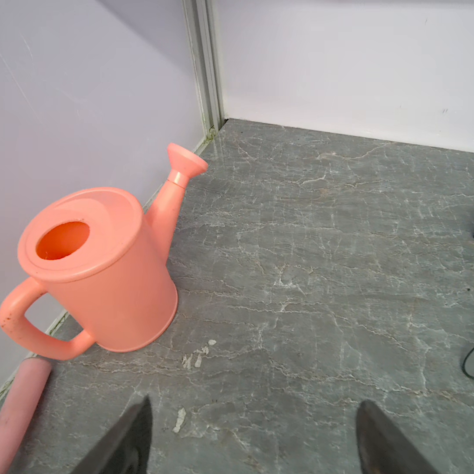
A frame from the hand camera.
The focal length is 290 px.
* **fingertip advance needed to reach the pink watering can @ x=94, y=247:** 137 mm
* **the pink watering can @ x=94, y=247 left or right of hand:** Left
